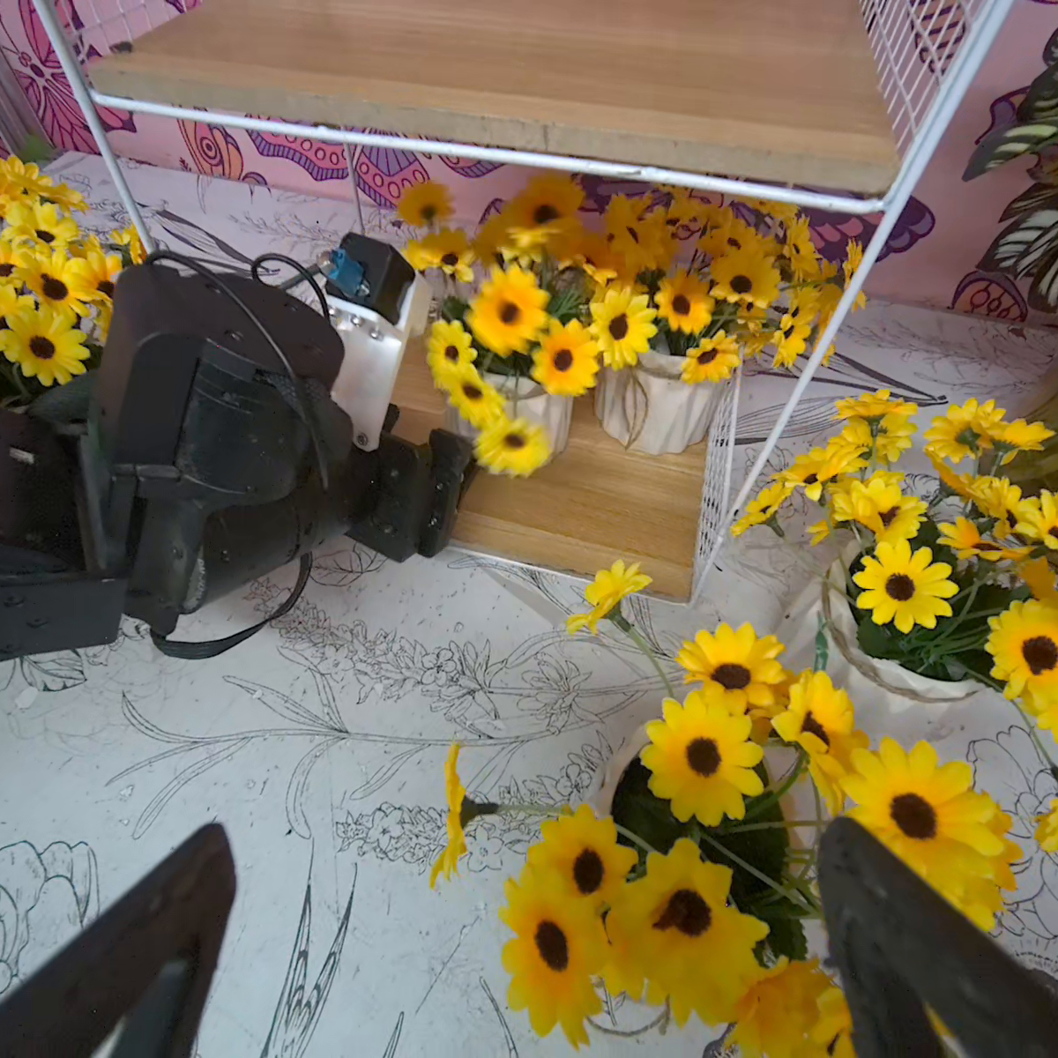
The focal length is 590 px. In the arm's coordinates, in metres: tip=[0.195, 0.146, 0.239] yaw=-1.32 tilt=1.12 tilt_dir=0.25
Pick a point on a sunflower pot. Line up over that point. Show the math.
Sunflower pot: at (655, 413)
Spot straight below the gripper: (533, 919)
Gap right in the picture ≈ 0.083 m
Gap up in the picture ≈ 0.284 m
Picture right, in the arm's axes = (cos(yaw), sin(yaw)) = (cos(-1.32), sin(-1.32)) = (0.248, -0.969)
Picture up, in the arm's axes = (-sin(yaw), cos(yaw)) = (0.969, 0.248)
Move = gap right * picture right + gap up * picture up = 0.083 * (0.248, -0.969) + 0.284 * (0.969, 0.248) = (0.296, -0.010) m
Goal = tip + move = (0.195, 0.146) + (0.296, -0.010) = (0.491, 0.136) m
Length of the move = sqrt(0.296^2 + (-0.010)^2) = 0.296 m
Lined up before the move (within 0.02 m)? 0.296 >= 0.02, so no
